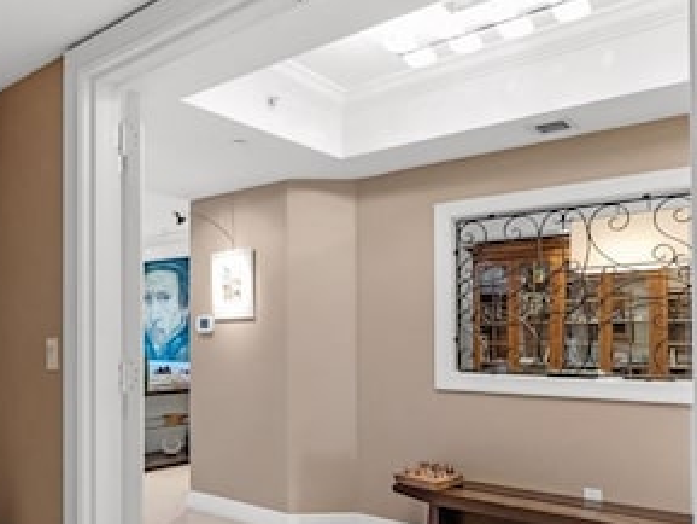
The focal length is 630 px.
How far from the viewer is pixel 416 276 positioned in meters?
4.02

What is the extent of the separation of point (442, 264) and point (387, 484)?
4.70 feet

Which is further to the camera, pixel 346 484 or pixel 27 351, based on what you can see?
pixel 346 484

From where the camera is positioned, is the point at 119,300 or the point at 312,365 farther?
the point at 312,365

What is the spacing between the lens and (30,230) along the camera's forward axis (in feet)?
7.90

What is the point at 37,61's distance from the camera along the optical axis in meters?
2.40

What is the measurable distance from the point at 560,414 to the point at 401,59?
2008mm

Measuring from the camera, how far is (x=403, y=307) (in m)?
4.05

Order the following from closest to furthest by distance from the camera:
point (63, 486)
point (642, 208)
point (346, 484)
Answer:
point (63, 486), point (642, 208), point (346, 484)

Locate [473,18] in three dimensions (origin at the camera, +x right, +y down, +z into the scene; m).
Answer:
(0.50, -1.00, 2.88)

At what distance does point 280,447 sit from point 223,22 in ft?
9.45

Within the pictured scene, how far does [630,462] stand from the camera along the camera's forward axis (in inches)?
129

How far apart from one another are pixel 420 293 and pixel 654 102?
156 cm

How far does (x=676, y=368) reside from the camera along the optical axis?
3282 millimetres

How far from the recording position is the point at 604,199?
3484 millimetres

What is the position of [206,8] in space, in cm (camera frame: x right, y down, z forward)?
(-43, -73, 192)

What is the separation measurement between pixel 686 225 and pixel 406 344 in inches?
62.7

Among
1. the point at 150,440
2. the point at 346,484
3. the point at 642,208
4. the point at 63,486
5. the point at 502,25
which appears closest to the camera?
the point at 63,486

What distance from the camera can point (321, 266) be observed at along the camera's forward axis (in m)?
4.23

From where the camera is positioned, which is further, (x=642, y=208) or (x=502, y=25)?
(x=642, y=208)

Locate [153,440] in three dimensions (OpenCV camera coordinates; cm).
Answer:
(-211, 192, 639)

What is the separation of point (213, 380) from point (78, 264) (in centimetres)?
246

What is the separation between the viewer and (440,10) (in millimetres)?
2822
